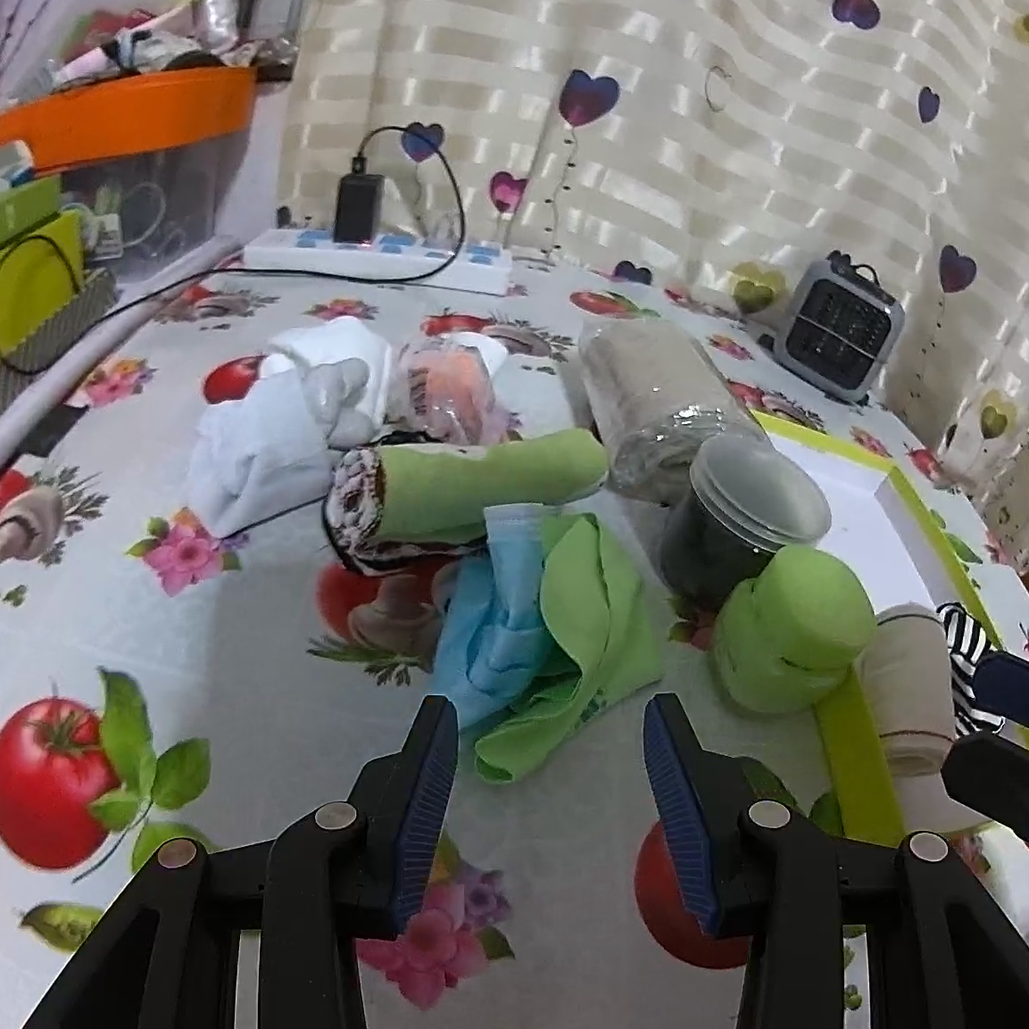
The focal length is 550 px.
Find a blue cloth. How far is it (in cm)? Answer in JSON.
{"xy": [495, 644], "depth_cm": 14.9}
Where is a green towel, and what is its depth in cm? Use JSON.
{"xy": [594, 611], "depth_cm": 17.4}
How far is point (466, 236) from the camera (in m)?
0.531
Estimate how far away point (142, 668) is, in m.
0.162
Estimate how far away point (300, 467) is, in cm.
20.6
